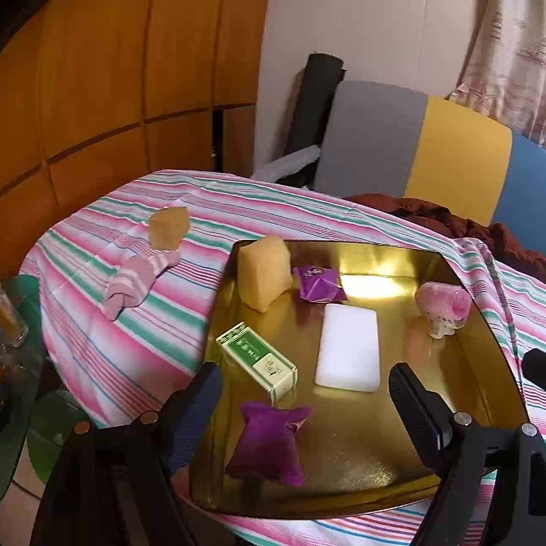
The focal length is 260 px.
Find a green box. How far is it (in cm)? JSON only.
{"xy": [257, 361], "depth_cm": 20.1}
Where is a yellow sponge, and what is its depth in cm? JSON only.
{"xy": [263, 272], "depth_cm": 26.9}
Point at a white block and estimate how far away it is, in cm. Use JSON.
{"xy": [349, 347], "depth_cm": 23.4}
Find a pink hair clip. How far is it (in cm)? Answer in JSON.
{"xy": [443, 303], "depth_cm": 24.3}
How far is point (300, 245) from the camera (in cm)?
30.8
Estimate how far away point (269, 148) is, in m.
1.316
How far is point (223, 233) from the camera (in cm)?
39.5
